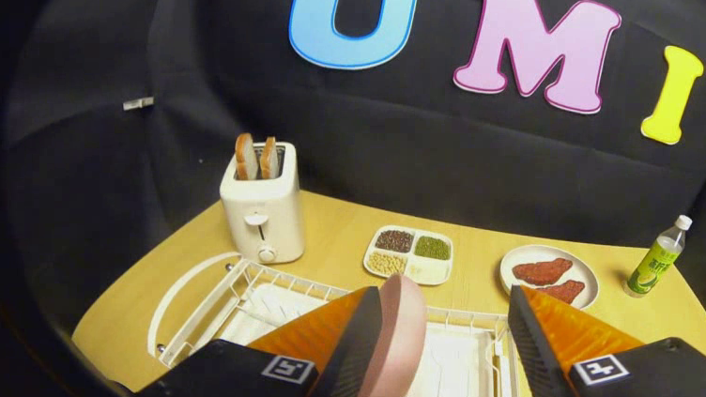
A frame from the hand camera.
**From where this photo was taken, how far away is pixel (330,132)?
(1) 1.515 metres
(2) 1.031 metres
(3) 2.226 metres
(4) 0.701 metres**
(4) 0.701 metres

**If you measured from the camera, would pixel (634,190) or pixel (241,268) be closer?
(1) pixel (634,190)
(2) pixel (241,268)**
(2) pixel (241,268)

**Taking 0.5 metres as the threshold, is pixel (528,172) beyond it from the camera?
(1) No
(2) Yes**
(2) Yes

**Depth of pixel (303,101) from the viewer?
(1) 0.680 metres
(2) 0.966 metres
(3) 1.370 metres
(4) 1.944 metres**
(1) 0.680 metres

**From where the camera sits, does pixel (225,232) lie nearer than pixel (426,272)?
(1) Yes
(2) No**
(2) No

